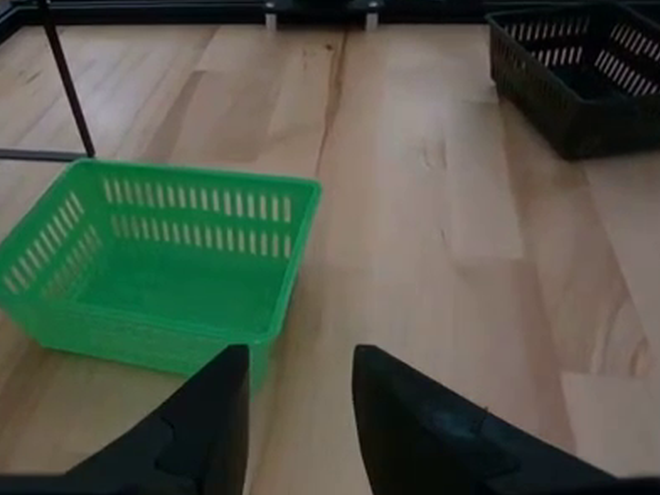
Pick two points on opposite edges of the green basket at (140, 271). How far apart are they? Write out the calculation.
Physical size ~ 11.4 cm
Opposite edges: (119, 360), (160, 165)
Size in pixels = sqrt((160 - 119)**2 + (360 - 165)**2) = 199 px
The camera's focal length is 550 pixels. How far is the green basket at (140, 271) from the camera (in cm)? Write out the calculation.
Depth = focal length * physical size / size in pixels = 550 * 11.4 / 199 = 31.5 cm
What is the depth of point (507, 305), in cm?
30.5
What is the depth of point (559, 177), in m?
0.383
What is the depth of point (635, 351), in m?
0.278
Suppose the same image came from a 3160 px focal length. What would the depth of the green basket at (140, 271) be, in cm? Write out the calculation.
Depth = focal length * physical size / size in pixels = 3160 * 11.4 / 199 = 181.0 cm
